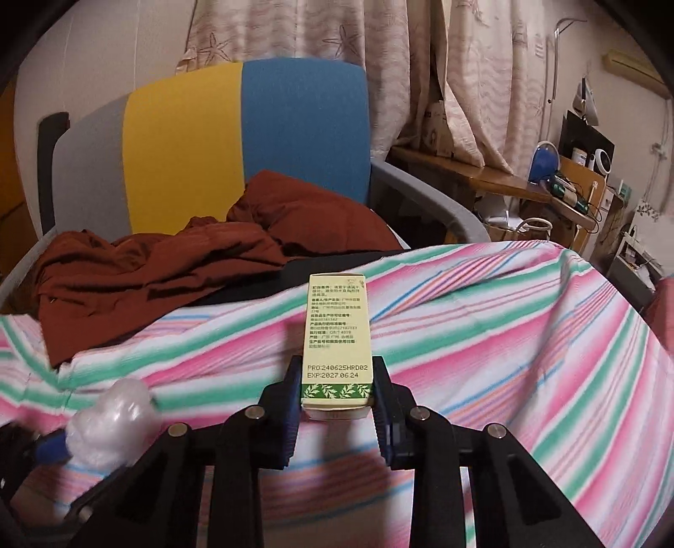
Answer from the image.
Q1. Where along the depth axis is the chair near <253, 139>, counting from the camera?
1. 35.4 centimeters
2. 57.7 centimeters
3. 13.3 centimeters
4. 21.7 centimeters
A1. 2

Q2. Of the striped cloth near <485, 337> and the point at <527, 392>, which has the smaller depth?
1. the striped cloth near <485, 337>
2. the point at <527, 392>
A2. 2

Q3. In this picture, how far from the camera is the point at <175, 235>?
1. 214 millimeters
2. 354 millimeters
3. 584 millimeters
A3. 1

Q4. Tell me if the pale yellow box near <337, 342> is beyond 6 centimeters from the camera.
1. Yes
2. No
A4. 1

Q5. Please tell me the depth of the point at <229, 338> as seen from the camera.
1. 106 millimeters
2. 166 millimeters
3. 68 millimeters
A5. 2

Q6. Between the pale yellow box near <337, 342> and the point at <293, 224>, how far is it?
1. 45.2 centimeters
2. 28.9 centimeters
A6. 2

